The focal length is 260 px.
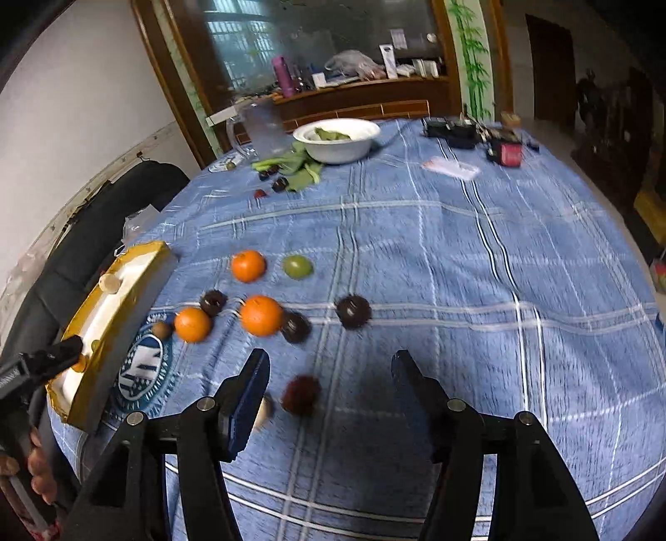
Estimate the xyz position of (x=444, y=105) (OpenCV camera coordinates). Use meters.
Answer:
(0.493, -0.773, 0.803)

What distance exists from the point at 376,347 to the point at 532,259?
0.178 meters

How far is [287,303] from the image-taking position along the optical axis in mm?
235

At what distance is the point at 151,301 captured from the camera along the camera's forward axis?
29.0 centimetres

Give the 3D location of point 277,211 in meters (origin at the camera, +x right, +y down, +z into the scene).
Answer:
(-0.073, -0.106, 0.342)

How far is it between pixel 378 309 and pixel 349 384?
0.067 m

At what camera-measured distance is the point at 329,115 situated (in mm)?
950

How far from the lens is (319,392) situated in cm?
17.2

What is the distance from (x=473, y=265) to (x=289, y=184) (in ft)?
1.028

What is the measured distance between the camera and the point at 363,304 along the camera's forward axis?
192mm

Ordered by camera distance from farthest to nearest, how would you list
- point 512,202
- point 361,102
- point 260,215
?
point 361,102, point 260,215, point 512,202

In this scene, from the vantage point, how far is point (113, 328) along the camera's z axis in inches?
8.83

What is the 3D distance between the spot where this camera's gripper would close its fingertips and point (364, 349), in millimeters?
63

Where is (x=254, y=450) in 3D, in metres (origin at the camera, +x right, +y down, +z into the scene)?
(-0.053, 0.117, 0.150)

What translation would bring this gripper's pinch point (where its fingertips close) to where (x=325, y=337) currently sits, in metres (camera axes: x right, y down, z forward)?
(-0.004, 0.004, 0.072)

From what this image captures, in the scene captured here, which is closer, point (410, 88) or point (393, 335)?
point (393, 335)

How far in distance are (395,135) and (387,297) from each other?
0.422 metres

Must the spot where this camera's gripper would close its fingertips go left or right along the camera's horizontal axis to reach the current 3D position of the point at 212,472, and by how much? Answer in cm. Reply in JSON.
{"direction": "left", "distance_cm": 3.0}

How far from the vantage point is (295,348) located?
0.663 ft

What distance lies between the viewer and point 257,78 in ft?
3.346

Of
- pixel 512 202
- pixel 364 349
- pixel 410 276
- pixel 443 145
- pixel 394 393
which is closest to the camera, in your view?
pixel 394 393

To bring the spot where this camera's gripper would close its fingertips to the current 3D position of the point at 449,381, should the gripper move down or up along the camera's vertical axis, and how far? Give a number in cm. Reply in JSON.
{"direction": "down", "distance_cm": 2.7}

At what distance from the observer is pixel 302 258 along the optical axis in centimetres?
24.7

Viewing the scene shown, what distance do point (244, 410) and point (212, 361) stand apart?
0.158m

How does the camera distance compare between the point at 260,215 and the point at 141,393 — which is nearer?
the point at 141,393

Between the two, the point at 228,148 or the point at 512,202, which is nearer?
the point at 512,202

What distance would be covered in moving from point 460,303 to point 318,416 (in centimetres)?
13.8
